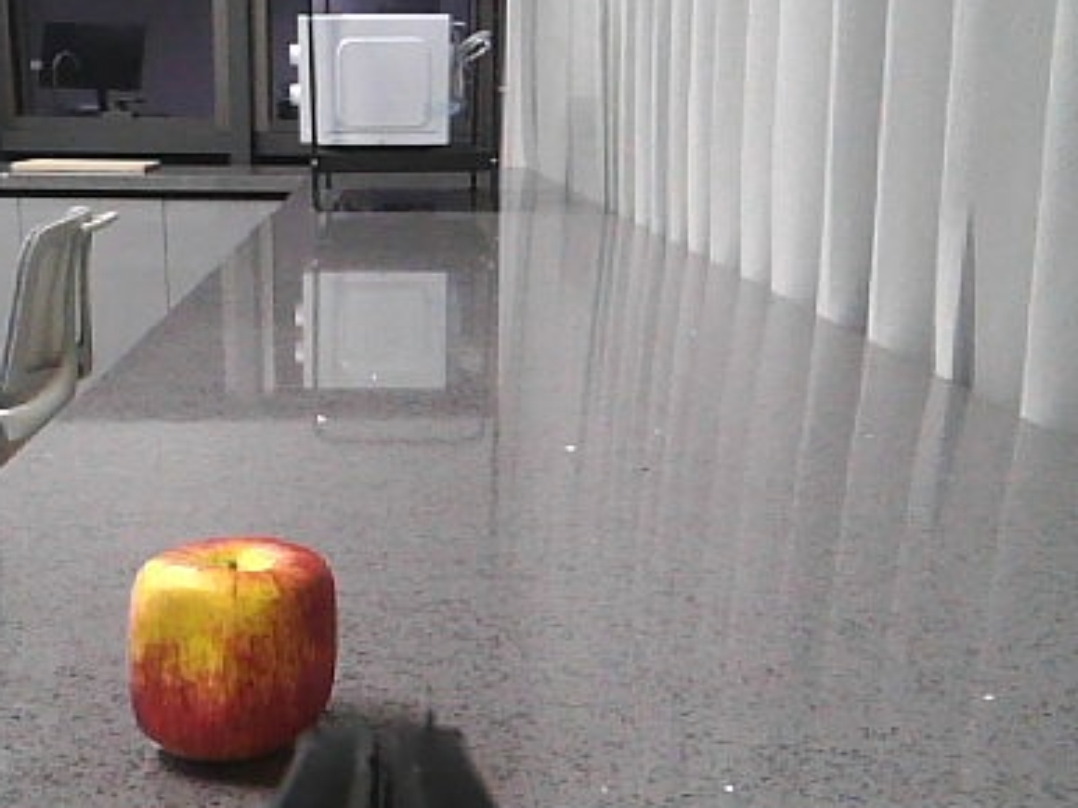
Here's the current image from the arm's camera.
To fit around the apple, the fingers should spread 6.7 cm.
